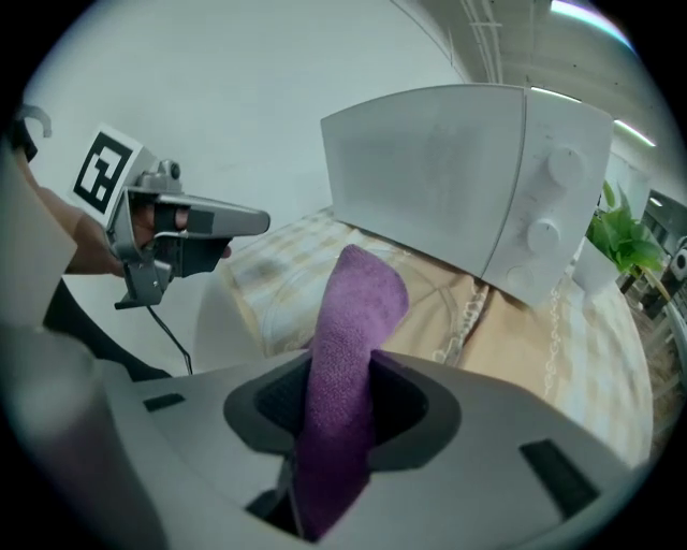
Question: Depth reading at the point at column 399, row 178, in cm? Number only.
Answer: 22.8

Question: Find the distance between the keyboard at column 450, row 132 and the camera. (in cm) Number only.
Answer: can't see any keyboard

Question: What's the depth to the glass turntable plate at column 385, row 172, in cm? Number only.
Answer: can't see any glass turntable plate

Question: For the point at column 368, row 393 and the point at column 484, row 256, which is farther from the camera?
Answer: point at column 484, row 256

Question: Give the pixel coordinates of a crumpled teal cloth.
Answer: not in frame

